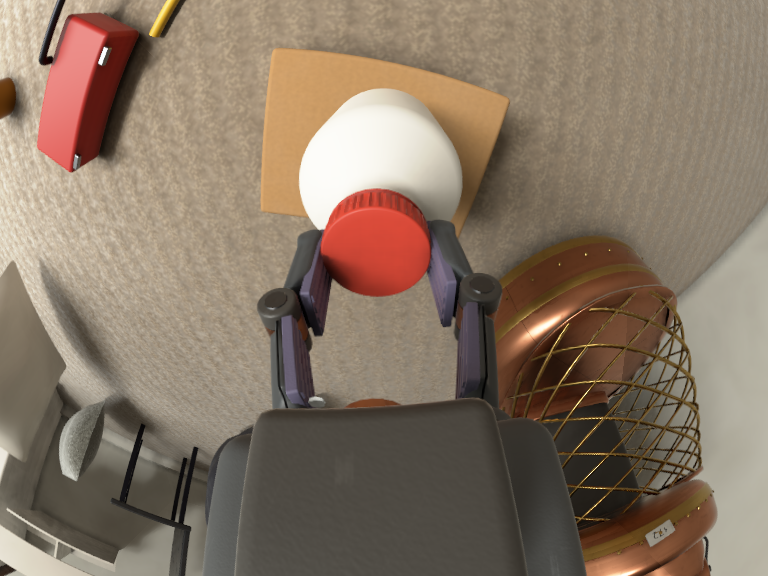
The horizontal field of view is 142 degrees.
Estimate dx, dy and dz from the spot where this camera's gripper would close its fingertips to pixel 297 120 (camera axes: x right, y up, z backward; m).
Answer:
(-0.089, 0.166, -0.152)

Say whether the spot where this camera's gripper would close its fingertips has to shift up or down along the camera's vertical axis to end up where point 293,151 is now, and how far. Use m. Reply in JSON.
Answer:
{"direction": "up", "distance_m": 0.140}

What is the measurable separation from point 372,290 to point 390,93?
151 millimetres

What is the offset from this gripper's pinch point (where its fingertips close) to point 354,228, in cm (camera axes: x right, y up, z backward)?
(-0.9, 1.2, 1.9)

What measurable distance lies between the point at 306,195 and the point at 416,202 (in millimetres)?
66

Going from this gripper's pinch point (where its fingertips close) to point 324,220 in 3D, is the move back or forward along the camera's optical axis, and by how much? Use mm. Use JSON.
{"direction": "forward", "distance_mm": 29}

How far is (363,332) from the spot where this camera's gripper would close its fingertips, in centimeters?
63.3

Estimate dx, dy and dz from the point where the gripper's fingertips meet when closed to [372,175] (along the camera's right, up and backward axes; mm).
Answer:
(-3, 41, -1)

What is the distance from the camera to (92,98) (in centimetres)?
27.1

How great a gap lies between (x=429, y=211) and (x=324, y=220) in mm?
57

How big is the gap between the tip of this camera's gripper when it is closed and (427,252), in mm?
24

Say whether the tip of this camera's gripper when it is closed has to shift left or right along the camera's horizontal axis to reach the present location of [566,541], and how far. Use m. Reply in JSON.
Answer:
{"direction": "right", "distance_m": 0.033}

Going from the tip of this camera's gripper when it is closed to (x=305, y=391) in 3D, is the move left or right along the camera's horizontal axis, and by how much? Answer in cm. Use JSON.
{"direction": "left", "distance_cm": 2.0}

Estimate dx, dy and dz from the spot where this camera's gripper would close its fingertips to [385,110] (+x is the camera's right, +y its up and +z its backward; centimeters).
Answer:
(0.3, 8.1, -0.7)

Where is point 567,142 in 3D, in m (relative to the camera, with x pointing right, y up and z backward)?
(0.331, 0.263, -0.451)

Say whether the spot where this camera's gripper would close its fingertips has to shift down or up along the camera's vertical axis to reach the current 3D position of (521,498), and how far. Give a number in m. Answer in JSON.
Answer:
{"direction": "down", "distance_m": 0.047}

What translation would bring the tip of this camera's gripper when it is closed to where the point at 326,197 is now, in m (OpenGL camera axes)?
(-0.027, 0.035, -0.016)

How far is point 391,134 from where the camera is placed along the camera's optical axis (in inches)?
5.53

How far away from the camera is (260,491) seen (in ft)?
0.091

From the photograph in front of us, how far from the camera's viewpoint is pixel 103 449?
135.8 cm
